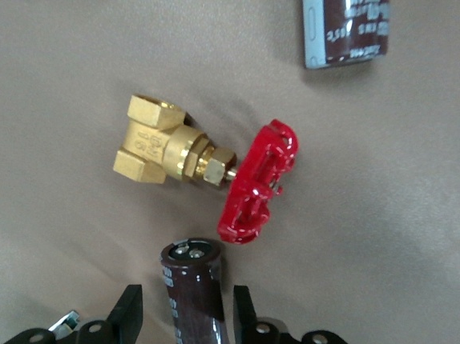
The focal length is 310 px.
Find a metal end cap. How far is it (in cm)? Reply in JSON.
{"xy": [191, 250], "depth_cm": 15.1}
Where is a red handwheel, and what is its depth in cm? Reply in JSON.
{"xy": [249, 191], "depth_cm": 10.5}
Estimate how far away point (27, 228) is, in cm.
17.5
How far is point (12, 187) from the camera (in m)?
0.169
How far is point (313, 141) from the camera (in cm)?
14.2
